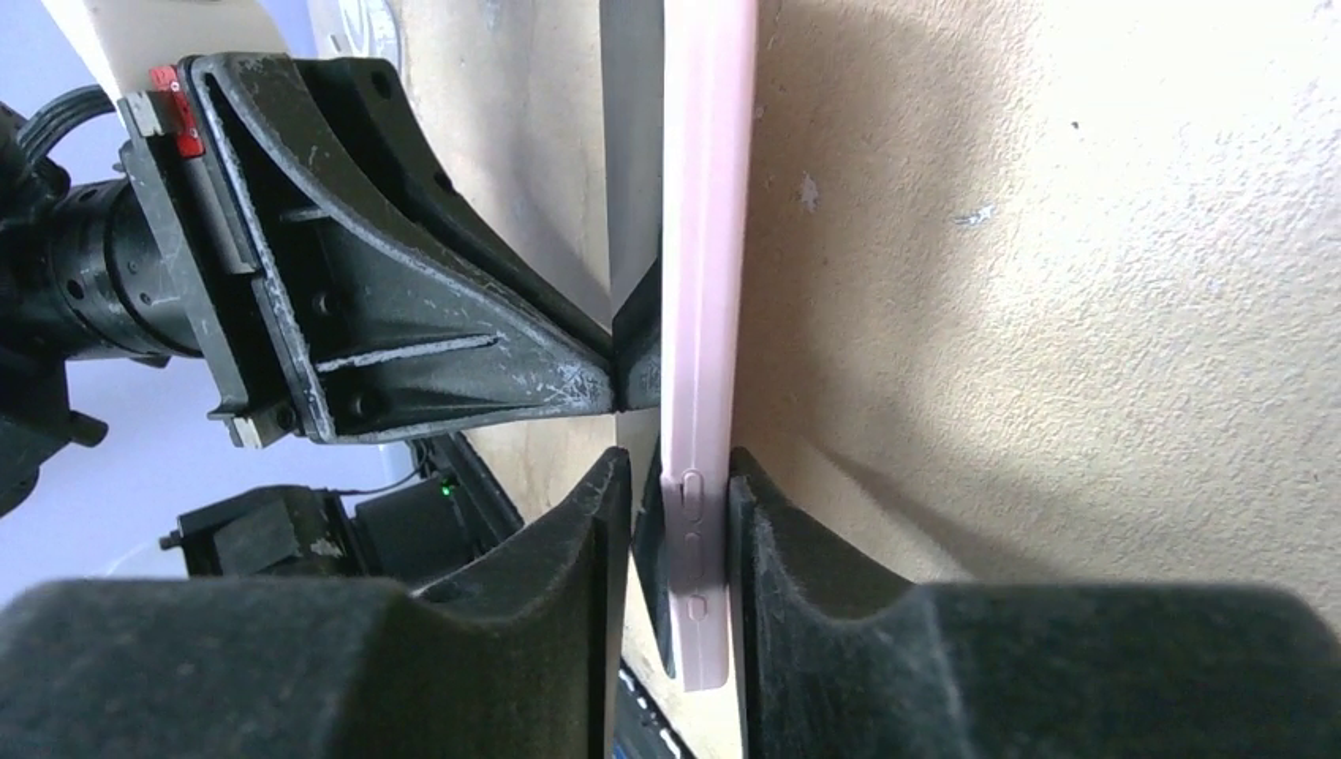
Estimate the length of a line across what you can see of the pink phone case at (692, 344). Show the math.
Physical span ≈ 1.2 cm
Edge pixels: (663, 344), (736, 345)
Apparent span = √((736 − 663)² + (345 − 344)²) = 73 px
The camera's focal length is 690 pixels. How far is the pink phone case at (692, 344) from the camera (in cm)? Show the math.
Depth = focal length × physical span ÷ apparent span = 690 × 1.2 ÷ 73 = 11.3 cm
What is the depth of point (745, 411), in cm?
17.5
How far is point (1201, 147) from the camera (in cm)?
8.2
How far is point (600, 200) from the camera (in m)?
0.206
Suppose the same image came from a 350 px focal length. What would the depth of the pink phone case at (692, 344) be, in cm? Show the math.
Depth = focal length × physical span ÷ apparent span = 350 × 1.2 ÷ 73 = 5.8 cm
